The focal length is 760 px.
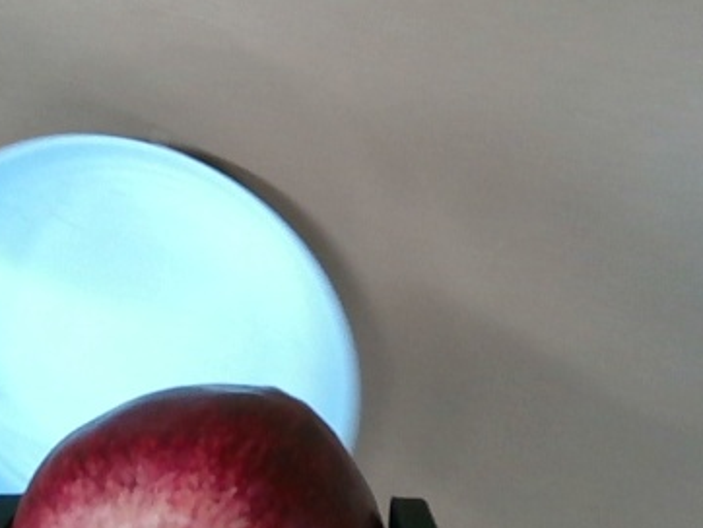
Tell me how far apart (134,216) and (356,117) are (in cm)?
9.6

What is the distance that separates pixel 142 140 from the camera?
11.55 inches

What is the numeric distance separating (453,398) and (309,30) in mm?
159

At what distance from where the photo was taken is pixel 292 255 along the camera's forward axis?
285mm

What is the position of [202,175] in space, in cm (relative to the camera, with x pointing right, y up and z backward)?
(-5.5, 3.3, -27.5)

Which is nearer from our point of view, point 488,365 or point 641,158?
point 641,158

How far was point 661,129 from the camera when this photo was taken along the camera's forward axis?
11.16 inches

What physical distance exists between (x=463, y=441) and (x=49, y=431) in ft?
0.604

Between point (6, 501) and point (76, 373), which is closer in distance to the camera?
point (6, 501)

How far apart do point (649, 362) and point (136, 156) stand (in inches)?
8.46

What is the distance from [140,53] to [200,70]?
2.5cm

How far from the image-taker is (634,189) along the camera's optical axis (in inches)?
11.43

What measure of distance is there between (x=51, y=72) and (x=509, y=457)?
24.6cm

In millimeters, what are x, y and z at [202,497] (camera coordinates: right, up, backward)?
(-23, -37, -115)

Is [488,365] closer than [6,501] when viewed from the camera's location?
No

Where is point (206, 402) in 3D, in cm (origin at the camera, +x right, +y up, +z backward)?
(-2.6, -2.4, -13.0)

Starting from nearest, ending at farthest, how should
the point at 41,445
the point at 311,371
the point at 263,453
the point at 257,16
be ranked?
the point at 263,453 < the point at 257,16 < the point at 311,371 < the point at 41,445

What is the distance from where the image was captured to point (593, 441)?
1.058ft

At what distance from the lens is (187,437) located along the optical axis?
0.122 metres

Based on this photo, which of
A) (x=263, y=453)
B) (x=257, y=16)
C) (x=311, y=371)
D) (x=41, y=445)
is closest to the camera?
(x=263, y=453)

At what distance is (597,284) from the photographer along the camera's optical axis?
0.991ft

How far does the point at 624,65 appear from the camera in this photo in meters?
0.278

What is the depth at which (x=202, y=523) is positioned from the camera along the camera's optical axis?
0.372 feet
